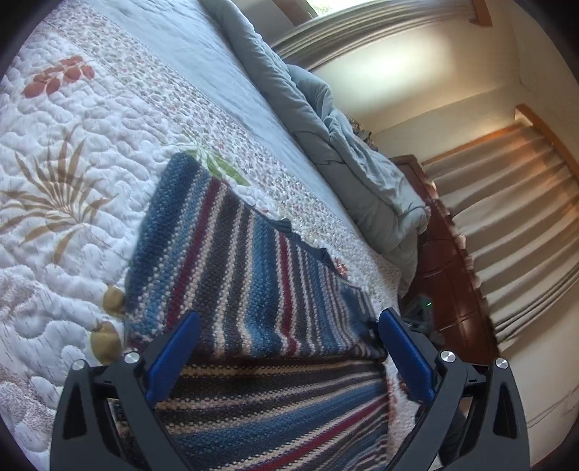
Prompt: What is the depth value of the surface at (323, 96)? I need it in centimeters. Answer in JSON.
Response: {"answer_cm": 82.9}

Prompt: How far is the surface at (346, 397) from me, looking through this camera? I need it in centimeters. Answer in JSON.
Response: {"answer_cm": 25.3}

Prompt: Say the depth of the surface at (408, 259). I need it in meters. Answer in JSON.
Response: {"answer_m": 1.019}

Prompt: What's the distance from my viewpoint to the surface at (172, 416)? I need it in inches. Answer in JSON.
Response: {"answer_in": 3.4}

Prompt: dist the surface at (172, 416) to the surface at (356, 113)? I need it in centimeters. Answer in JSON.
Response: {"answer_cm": 222.0}

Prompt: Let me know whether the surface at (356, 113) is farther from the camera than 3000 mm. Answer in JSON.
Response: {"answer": false}

